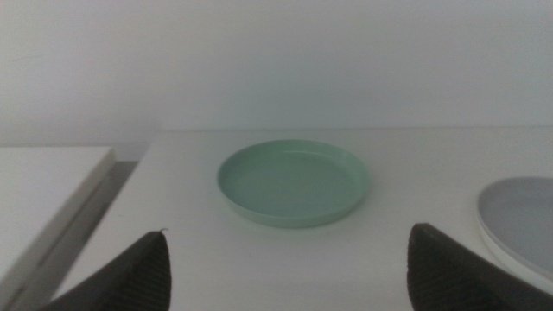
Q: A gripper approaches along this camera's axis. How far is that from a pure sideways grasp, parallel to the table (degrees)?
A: 28
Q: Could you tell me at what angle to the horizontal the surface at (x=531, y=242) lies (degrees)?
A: 1
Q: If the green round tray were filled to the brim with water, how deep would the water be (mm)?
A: 16
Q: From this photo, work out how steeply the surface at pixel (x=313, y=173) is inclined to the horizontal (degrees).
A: 1
